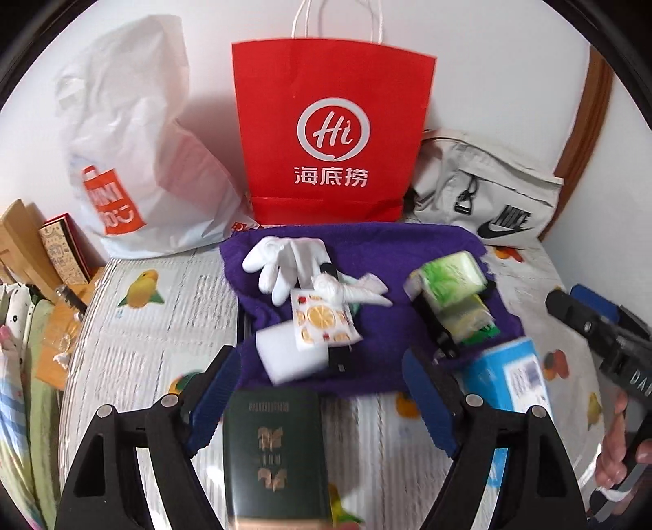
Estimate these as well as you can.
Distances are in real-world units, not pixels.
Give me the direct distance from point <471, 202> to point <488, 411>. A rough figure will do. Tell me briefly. About 14 inches, straight-line.
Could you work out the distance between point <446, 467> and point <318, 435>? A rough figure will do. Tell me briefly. ~6 inches
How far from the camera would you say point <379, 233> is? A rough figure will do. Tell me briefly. It's 13 inches away.
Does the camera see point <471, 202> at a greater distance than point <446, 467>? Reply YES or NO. YES.
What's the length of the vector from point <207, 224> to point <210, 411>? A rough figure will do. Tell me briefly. Just about 11 inches.
